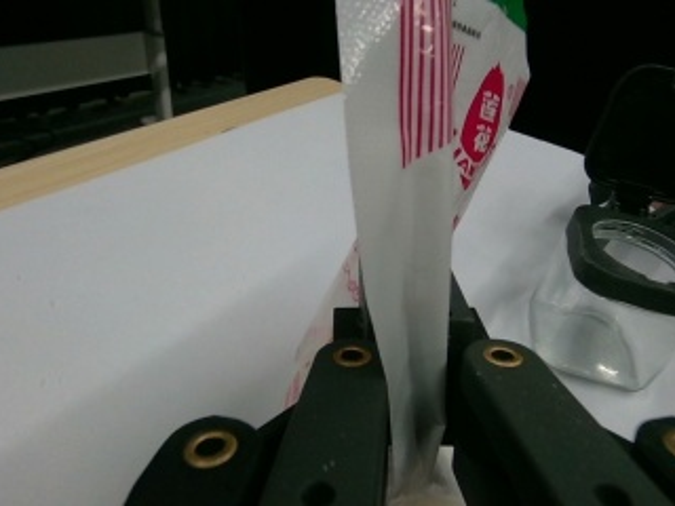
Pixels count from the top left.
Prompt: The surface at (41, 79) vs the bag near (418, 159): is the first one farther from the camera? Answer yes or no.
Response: Yes

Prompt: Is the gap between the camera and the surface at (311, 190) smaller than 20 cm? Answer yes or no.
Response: No

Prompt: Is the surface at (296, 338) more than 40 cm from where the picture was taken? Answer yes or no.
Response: No

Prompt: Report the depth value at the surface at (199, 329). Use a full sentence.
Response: From where the picture was taken, the surface at (199, 329) is about 27.6 cm away.

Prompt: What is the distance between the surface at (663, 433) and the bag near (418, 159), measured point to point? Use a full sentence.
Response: From the surface at (663, 433) to the bag near (418, 159) it is 4.8 cm.

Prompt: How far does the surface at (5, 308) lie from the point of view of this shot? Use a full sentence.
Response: The surface at (5, 308) sits 27.2 cm from the camera.

